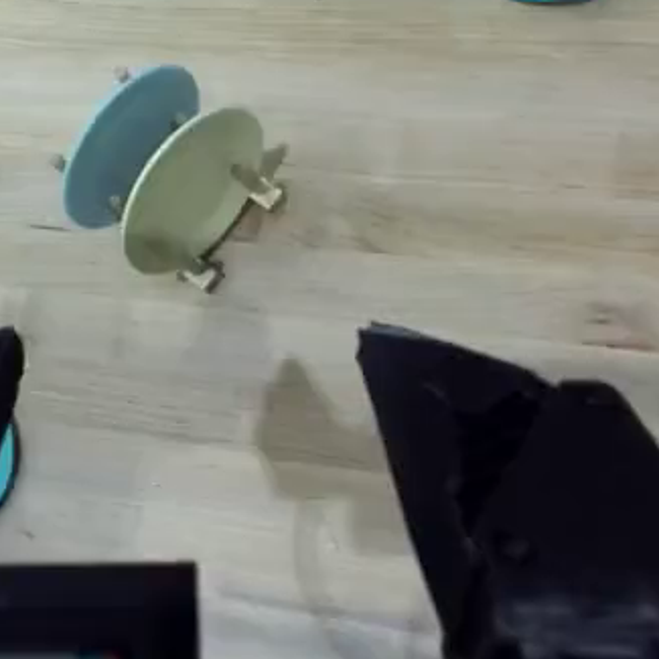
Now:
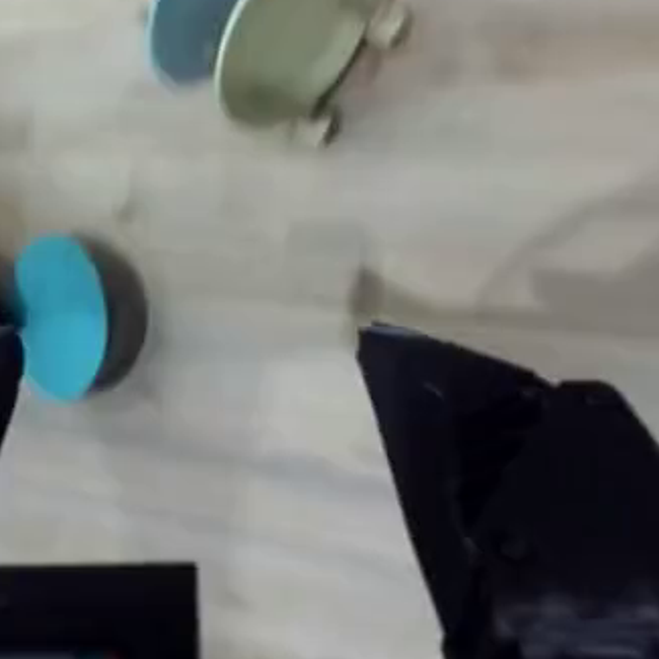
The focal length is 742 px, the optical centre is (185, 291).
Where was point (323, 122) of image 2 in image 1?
[208, 273]
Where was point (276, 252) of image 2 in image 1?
[160, 388]
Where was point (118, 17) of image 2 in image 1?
[25, 162]
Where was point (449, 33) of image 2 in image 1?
[317, 207]
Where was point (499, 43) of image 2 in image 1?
[358, 219]
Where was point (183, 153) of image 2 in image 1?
[77, 290]
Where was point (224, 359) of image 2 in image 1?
[103, 491]
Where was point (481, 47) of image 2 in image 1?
[343, 221]
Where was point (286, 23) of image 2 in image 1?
[184, 185]
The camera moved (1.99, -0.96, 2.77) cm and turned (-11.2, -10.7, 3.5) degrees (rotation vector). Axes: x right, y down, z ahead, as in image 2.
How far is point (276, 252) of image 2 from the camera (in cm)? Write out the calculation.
Same point in image 1: (160, 388)
Lens distortion: small
With the camera's turn undone = (160, 388) rotated by (11.2, 10.7, -3.5) degrees = (301, 239)
Shift in x = 301 − 276 = 25 px
Pixels from centre = 301 − 185 = 116 px
Depth = (focal length × move right − pixels from centre × move ahead) ÷ shift = (742 × 1.99 − 116 × 2.77) ÷ 25 = (1476.58 − 321.32) ÷ 25 = 1155.26 ÷ 25 = 46.2 cm
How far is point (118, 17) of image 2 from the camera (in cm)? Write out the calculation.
Same point in image 1: (25, 162)
Lens distortion: small
With the camera's turn undone = (25, 162) rotated by (11.2, 10.7, -3.5) degrees = (149, 16)
Shift in x = 149 − 118 = 31 px
Pixels from centre = 149 − 185 = -36 px
Depth = (focal length × move right − pixels from centre × move ahead) ÷ shift = (742 × 1.99 − (-36) × 2.77) ÷ 31 = (1476.58 − (-99.72)) ÷ 31 = 1576.3 ÷ 31 = 50.8 cm
